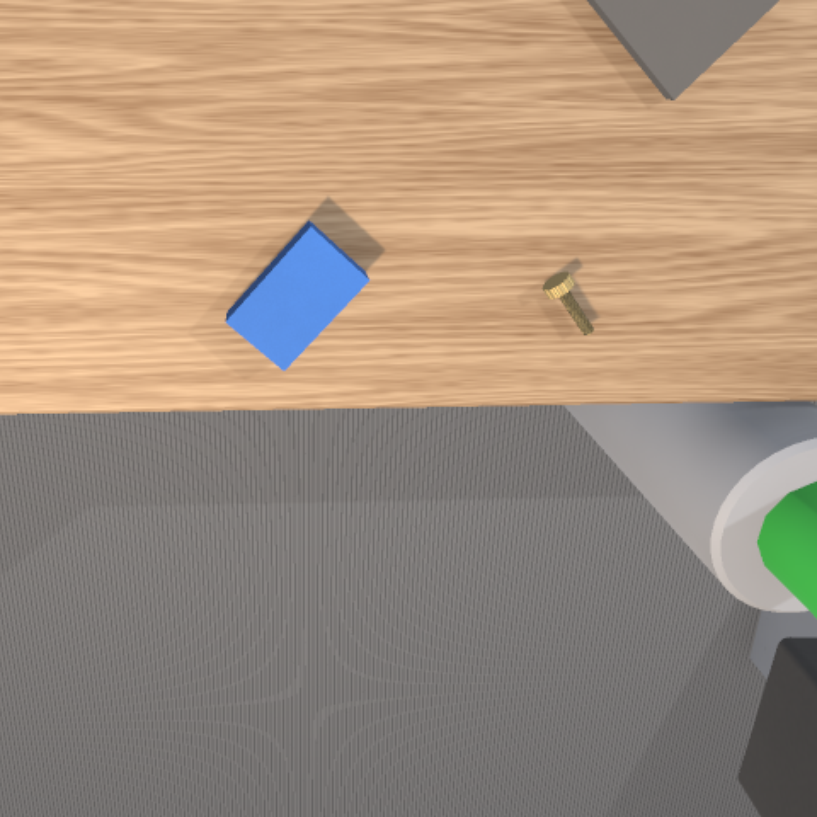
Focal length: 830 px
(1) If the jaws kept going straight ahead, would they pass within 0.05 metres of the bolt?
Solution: No
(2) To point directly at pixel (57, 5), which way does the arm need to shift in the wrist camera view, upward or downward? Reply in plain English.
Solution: To aim directly at pixel (57, 5), the end effector must shift, in its own camera frame, up.
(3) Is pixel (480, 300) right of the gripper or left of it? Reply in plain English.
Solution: Aligning the TCP with pixel (480, 300) requires a shift to the right.
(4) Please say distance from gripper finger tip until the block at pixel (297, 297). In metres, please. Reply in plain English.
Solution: Straight-line range from the fingertips to the block at pixel (297, 297): 0.234 metres.
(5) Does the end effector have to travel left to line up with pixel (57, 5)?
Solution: Yes
